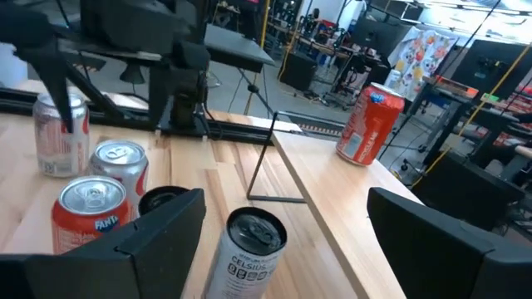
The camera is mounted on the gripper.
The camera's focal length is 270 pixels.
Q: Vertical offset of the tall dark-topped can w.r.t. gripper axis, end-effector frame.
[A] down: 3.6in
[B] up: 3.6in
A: A
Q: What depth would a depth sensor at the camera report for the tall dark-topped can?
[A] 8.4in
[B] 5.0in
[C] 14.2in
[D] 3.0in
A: A
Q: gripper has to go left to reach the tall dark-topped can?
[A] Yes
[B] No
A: A
